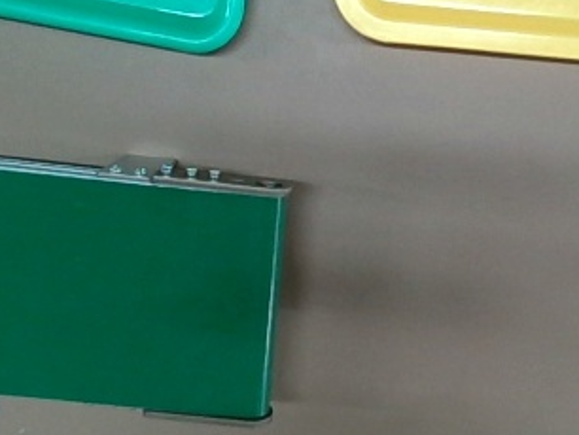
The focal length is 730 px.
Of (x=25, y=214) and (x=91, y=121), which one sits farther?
(x=91, y=121)

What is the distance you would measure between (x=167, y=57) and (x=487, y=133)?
0.221 meters

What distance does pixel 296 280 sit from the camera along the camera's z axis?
531 mm

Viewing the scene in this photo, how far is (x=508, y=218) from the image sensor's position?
1.645 feet

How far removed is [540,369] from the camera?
0.527 m

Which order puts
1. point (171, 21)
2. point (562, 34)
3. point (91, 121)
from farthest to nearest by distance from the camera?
point (91, 121), point (171, 21), point (562, 34)

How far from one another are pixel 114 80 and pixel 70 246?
0.118m

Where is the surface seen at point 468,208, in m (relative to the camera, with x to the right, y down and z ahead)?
(0.126, -0.006, 0.503)

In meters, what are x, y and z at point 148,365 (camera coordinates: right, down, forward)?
(-0.088, 0.095, 0.484)

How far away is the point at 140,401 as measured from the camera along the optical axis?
0.491m

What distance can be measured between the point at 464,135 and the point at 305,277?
151 mm

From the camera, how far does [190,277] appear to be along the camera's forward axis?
0.467 meters

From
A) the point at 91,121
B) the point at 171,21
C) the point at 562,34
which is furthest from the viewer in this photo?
the point at 91,121

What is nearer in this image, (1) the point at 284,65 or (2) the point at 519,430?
(1) the point at 284,65

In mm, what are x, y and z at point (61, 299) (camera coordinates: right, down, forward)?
(-139, 51, 479)

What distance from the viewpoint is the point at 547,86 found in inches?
18.73

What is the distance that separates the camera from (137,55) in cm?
50.4

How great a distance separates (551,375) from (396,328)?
123mm

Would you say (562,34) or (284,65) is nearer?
(562,34)

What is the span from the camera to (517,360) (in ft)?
1.729

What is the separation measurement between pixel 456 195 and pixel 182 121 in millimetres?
195

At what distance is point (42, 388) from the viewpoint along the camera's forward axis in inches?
19.48

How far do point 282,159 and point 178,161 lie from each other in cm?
7.2
